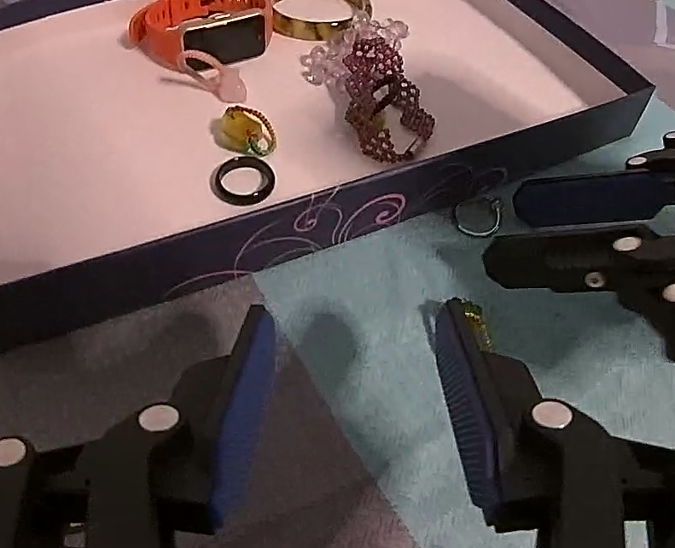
Q: Which is at less depth: the spot at pixel (x=619, y=328) or the spot at pixel (x=117, y=2)?
A: the spot at pixel (x=619, y=328)
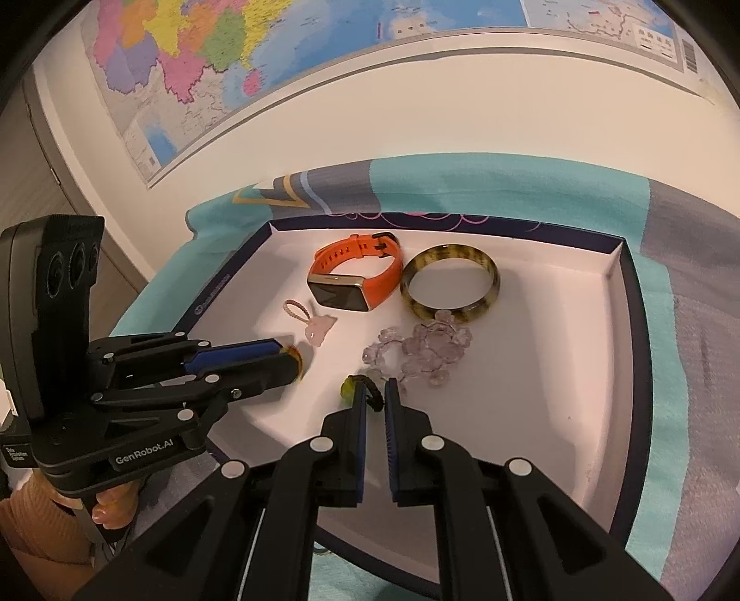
Q: Which is at less depth: the spot at pixel (x=286, y=300) or the spot at pixel (x=415, y=497)?
A: the spot at pixel (x=415, y=497)
